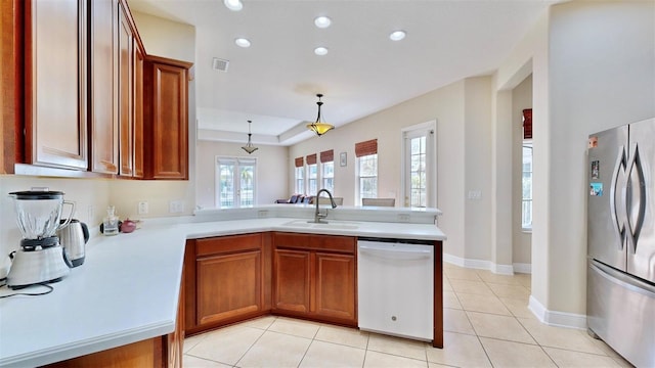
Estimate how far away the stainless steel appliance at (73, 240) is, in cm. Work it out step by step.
Edge pixels: (73, 218), (73, 267)
True span ≈ 23.4 cm
Span in the image = 267 - 218 = 49 px
Focal length ≈ 270 px
Depth = focal length × true span / span in the image = 270 × 23.4 / 49 = 128.9 cm
